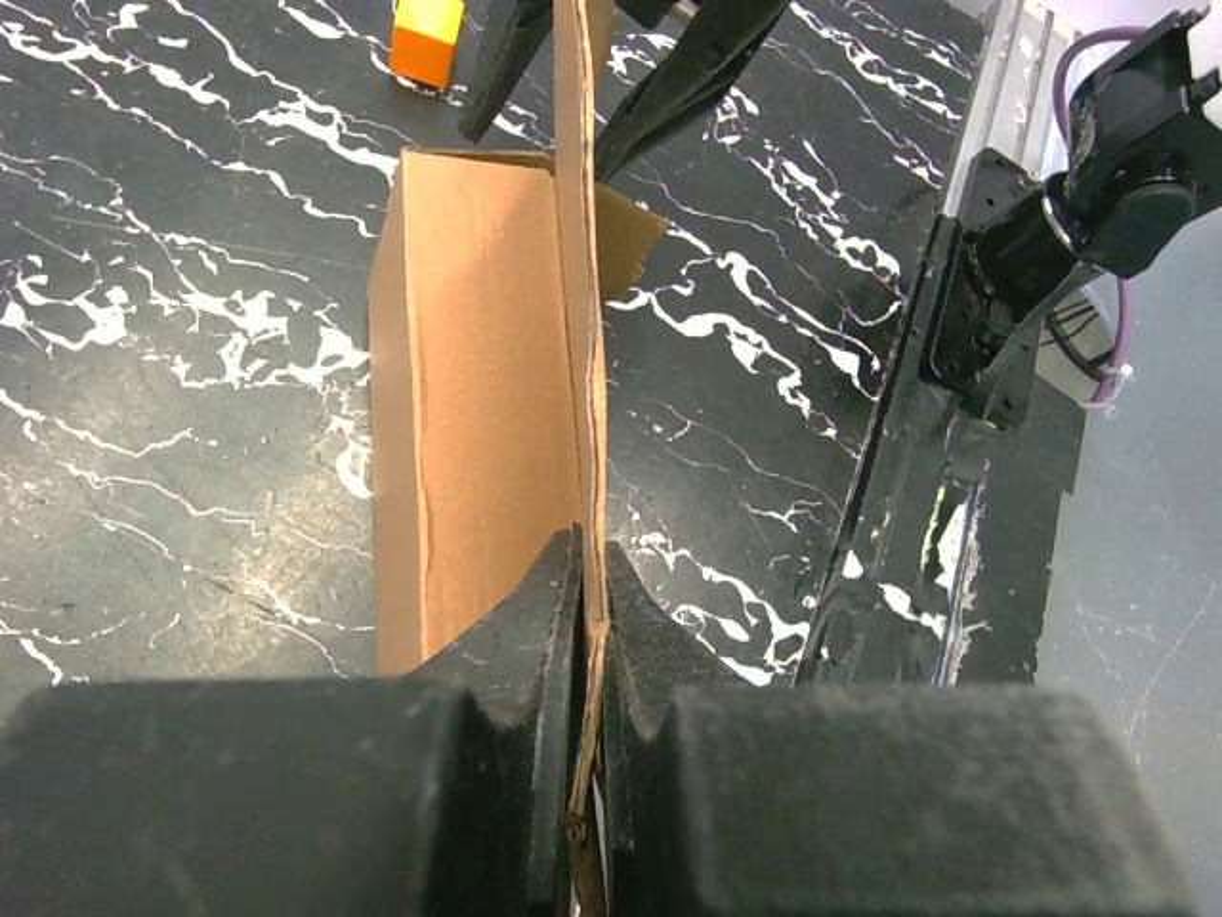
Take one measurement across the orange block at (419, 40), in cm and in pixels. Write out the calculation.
Actual size ~ 3.0 cm
Endpoints: (391, 35), (455, 47)
Size in pixels = sqrt((455 - 391)**2 + (47 - 35)**2) = 65 px
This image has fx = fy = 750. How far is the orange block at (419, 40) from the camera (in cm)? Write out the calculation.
Depth = focal length * actual size / size in pixels = 750 * 3.0 / 65 = 34.6 cm
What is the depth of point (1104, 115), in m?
0.356
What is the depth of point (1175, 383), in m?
0.494
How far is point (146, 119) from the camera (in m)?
0.312
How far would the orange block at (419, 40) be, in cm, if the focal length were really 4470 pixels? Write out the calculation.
Depth = focal length * actual size / size in pixels = 4470 * 3.0 / 65 = 206.3 cm
